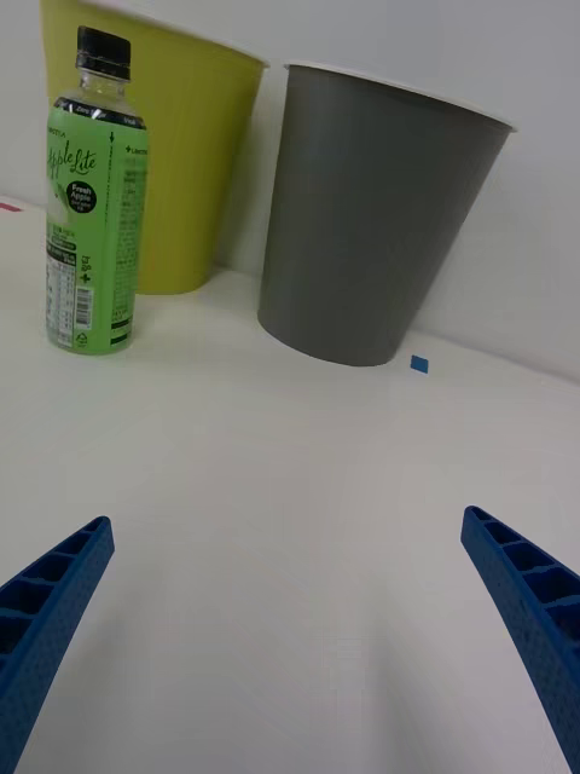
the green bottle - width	0.059 metres
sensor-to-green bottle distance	0.287 metres
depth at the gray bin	0.374 metres
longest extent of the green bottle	0.204 metres
